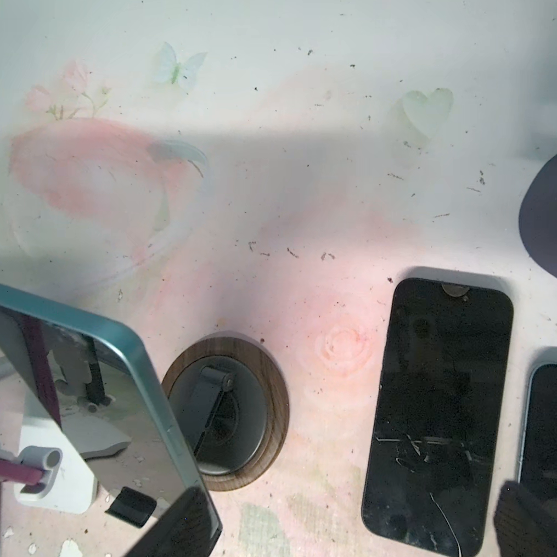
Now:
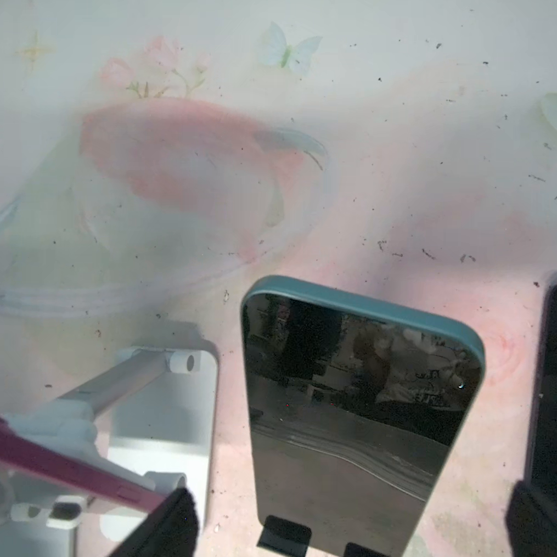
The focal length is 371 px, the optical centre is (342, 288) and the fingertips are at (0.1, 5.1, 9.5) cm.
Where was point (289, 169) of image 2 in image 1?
[175, 178]
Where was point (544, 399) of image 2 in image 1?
[388, 391]
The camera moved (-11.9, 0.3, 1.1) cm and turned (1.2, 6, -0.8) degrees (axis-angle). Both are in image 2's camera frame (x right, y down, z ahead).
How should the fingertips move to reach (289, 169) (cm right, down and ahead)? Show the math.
Match in image 1: (175, 178)
Lens distortion: small
Without the rotation = (175, 178) rotated by (-1.2, -6, 0.8) degrees = (129, 178)
Shift in x = 129 - 289 = -160 px
Pixels from centre = 129 - 342 = -213 px
Depth = (focal length × move right - pixels from centre × move ahead) / shift = (371 × (-11.9) - (-213) × 1.1) / (-160) = (-4414.9 - (-234.3)) / (-160) = -4180.6 / (-160) = 26.1 cm
Right of the camera ≈ -3.7 cm
Down from the camera ≈ -7.8 cm
Offset = (right, down, depth) - fingertips = (-3.7, -7.8, 26.1) - (0.1, 5.1, 9.5) = (-3.8, -12.9, 16.6) cm
Between the fingers? no
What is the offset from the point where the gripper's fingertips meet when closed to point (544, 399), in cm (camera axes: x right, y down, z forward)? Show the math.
Match in image 1: (388, 391)
Lens distortion: small
Without the rotation = (388, 391) rotated by (-1.2, -6, 0.8) degrees = (348, 399)
Shift in x = 348 - 544 = -196 px
Pixels from centre = 348 - 342 = 6 px
Depth = (focal length × move right - pixels from centre × move ahead) / shift = (371 × (-11.9) - 6 × 1.1) / (-196) = (-4414.9 - 6.6) / (-196) = -4421.5 / (-196) = 22.6 cm
Right of the camera ≈ 12.3 cm
Down from the camera ≈ 6.3 cm
Offset = (right, down, depth) - fingertips = (12.3, 6.3, 22.6) - (0.1, 5.1, 9.5) = (12.2, 1.2, 13.1) cm
Between the fingers? no
